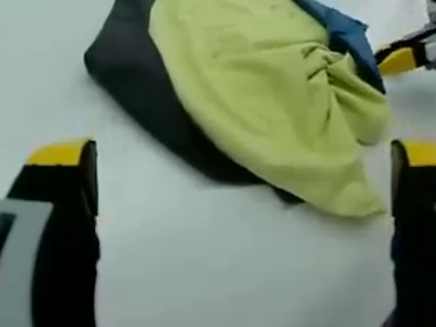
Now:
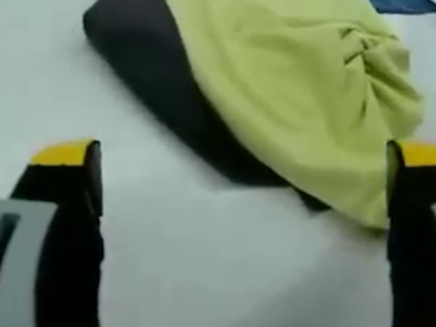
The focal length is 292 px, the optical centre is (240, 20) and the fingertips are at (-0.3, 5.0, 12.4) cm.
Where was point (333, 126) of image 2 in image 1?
[301, 131]
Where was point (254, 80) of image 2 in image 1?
[230, 98]
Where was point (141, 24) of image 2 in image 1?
[131, 58]
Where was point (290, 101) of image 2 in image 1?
[262, 113]
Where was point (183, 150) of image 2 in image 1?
[173, 159]
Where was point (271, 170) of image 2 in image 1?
[248, 171]
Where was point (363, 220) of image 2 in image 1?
[335, 209]
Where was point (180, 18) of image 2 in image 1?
[164, 51]
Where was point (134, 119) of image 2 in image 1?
[130, 137]
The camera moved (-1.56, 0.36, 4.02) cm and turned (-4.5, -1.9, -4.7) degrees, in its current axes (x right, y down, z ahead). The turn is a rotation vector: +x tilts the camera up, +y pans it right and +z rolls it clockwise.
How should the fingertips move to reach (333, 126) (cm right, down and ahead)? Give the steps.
In image 1: (301, 131)
Lens distortion: too large to triangulate
Depth by eye ≈ 19.2 cm
Right of the camera ≈ 6.6 cm
Down from the camera ≈ 7.6 cm
Offset = (right, down, depth) - fingertips = (6.6, 7.6, 19.2) - (-0.3, 5.0, 12.4) = (6.9, 2.6, 6.8) cm
Between the fingers? no
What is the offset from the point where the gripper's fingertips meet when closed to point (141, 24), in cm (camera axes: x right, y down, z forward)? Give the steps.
In image 1: (131, 58)
Lens distortion: small
Without the rotation = (131, 58) rotated by (4.5, 1.9, 4.7) degrees = (141, 26)
Disparity in y = 26 - 24 = 2 px, too small to triangulate
Depth by eye ≈ 20.0 cm
Right of the camera ≈ -7.1 cm
Down from the camera ≈ 0.2 cm
Offset = (right, down, depth) - fingertips = (-7.1, 0.2, 20.0) - (-0.3, 5.0, 12.4) = (-6.8, -4.8, 7.6) cm
Between the fingers? no
